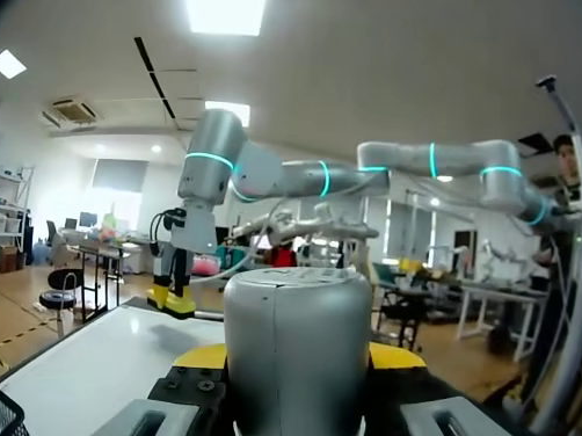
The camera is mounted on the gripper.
Measured from the camera, the spot at pixel (377, 219) is 4.64 metres away.
The difference in camera distance, the spot at pixel (376, 242) minus the spot at pixel (321, 92), is 2.09 metres.
As the crow flies, the spot at pixel (97, 235) to the spot at pixel (372, 106) is 3.08 metres.
The spot at pixel (321, 92) lies at a distance from the spot at pixel (376, 242) of about 3.11 metres.
